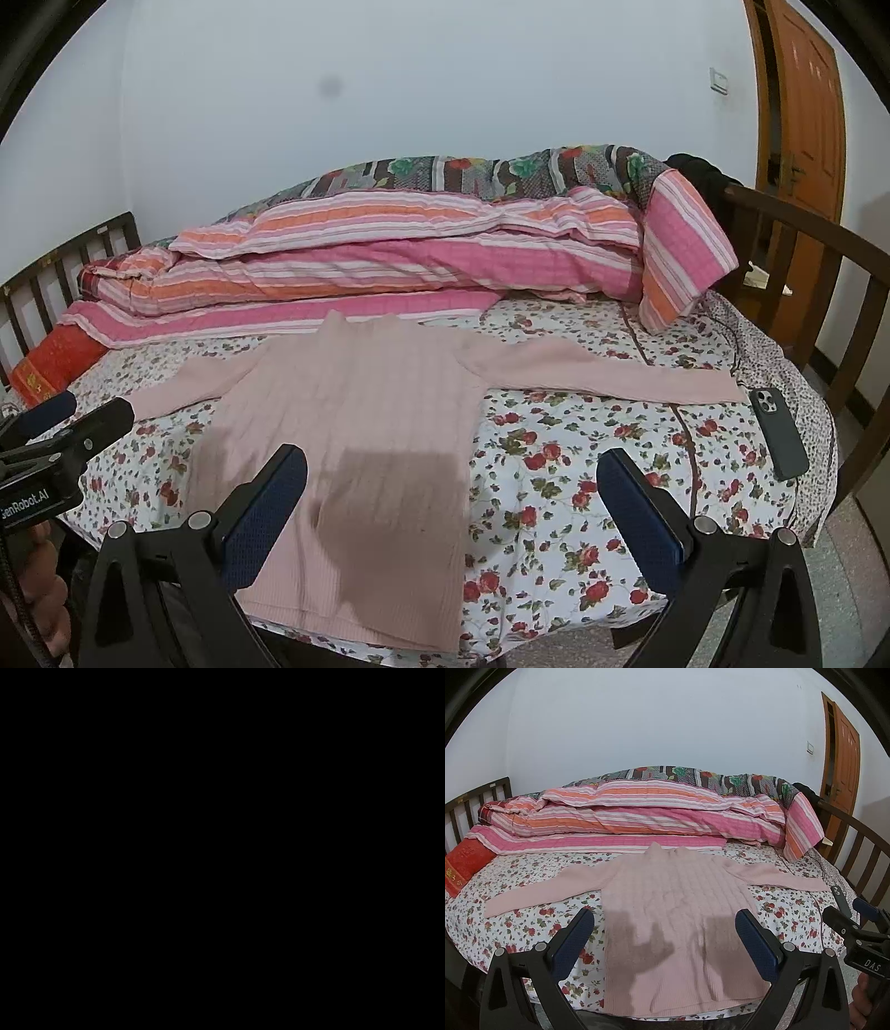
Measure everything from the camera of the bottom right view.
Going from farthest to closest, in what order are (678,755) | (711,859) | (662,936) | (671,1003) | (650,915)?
(678,755), (711,859), (650,915), (662,936), (671,1003)

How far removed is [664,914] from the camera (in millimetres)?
349

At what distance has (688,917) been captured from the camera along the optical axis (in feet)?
1.129

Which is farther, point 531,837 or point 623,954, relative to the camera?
point 531,837

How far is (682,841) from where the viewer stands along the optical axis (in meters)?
0.640

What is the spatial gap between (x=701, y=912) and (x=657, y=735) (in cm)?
85.2

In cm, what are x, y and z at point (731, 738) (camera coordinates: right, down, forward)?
(37.1, -69.1, 72.4)

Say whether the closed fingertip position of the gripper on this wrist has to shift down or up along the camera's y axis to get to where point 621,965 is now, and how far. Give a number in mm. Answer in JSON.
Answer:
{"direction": "down", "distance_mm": 148}

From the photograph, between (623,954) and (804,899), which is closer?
(623,954)

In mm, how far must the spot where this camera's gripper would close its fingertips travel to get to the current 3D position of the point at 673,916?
233

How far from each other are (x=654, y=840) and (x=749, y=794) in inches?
19.63

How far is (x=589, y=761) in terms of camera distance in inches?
30.05

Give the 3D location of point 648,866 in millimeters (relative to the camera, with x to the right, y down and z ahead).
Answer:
(-48, 15, 502)

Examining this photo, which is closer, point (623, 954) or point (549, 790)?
point (623, 954)

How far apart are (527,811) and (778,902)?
3.336 ft

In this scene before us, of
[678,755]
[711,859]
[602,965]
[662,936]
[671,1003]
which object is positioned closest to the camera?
[671,1003]

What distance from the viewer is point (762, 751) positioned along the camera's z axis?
0.765m

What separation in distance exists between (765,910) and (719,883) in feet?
0.478

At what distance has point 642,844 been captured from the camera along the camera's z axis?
61.1 centimetres

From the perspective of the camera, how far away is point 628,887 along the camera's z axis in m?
0.420

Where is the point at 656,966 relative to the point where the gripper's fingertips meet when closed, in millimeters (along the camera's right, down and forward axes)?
(-14, 150, 130)

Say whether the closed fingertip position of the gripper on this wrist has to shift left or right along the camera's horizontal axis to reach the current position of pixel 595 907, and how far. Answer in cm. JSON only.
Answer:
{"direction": "left", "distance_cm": 15.7}

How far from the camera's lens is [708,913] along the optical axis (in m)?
0.353

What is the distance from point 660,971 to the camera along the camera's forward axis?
25.4 cm

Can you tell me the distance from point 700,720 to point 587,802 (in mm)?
720

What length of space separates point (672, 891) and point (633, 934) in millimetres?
146

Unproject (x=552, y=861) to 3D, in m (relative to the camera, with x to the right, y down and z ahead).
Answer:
(-0.383, -0.001, 0.492)
